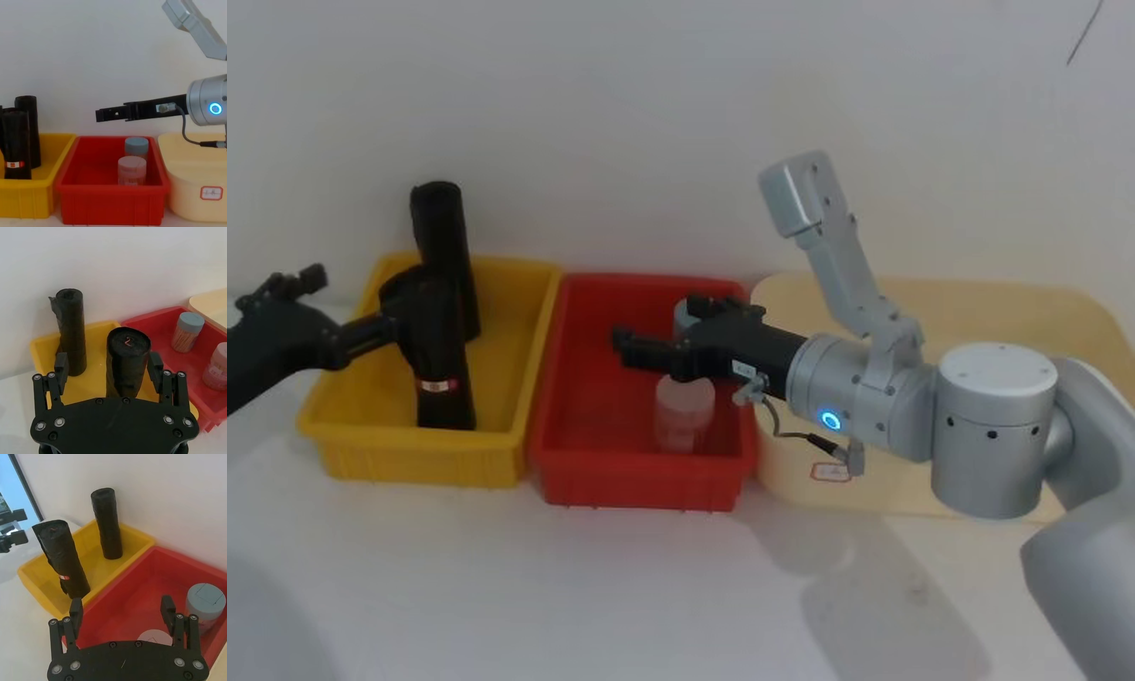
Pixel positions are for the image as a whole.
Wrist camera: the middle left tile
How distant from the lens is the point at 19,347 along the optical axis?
0.33 metres

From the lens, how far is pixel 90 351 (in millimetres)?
406

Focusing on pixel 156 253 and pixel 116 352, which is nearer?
pixel 116 352

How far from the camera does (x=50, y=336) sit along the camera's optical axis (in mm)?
344

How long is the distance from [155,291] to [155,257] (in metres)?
0.08

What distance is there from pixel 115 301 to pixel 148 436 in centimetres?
30.3

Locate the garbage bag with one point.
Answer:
(127,359)

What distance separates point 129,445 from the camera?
95mm

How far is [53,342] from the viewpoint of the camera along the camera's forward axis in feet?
1.14

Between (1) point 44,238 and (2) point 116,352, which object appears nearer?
(2) point 116,352

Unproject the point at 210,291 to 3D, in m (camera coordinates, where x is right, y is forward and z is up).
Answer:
(0.265, 0.522, 0.134)

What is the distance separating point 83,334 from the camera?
0.32 meters

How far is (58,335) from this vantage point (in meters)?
0.35

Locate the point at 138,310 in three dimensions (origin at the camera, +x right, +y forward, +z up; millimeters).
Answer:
(54, 424, 67)

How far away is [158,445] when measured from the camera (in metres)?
0.10

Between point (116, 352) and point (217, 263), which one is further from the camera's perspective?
point (217, 263)

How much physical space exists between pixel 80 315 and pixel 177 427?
0.22 meters

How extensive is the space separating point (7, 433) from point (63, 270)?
264 millimetres
